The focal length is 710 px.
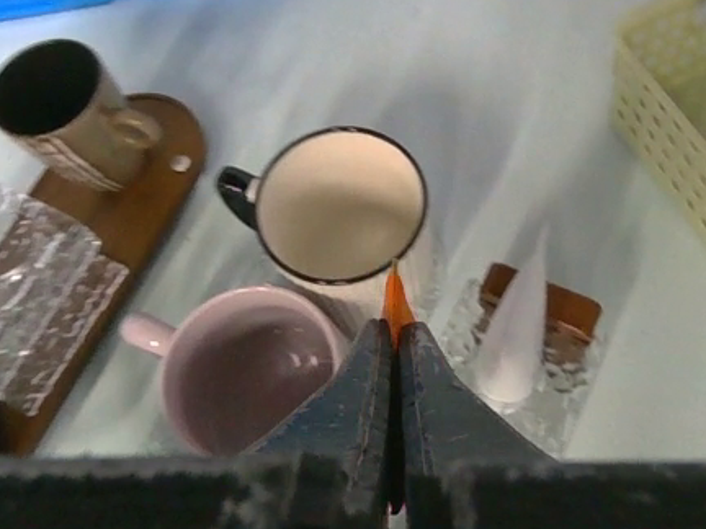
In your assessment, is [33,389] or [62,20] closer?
[33,389]

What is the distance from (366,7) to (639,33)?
210mm

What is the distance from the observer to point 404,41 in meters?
0.50

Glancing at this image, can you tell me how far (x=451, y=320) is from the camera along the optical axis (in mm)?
417

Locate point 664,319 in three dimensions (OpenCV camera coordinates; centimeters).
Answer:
(18.1, 3.2, 39.7)

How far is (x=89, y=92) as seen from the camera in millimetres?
423

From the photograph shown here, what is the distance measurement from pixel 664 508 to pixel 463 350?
38.3cm

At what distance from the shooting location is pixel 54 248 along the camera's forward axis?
364mm

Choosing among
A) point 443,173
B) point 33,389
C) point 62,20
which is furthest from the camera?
point 62,20

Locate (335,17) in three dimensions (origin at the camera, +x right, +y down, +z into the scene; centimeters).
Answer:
(-1.2, -18.5, 52.2)

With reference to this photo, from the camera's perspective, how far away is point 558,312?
0.34 m

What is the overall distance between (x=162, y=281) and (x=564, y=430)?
26.4 cm

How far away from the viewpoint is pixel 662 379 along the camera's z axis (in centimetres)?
38.5

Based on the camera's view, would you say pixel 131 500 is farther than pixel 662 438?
No

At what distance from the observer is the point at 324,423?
90 millimetres

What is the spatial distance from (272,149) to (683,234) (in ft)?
0.90

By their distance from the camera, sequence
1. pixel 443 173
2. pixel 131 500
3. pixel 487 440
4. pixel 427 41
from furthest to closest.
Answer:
pixel 427 41 > pixel 443 173 > pixel 487 440 > pixel 131 500

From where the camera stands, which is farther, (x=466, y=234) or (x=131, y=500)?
(x=466, y=234)

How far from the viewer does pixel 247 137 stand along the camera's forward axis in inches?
19.41

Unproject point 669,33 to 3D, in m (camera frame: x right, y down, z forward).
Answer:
(0.191, -0.139, 0.407)

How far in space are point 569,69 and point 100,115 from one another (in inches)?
11.91

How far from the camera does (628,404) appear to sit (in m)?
0.38

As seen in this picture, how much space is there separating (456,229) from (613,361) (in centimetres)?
12.3
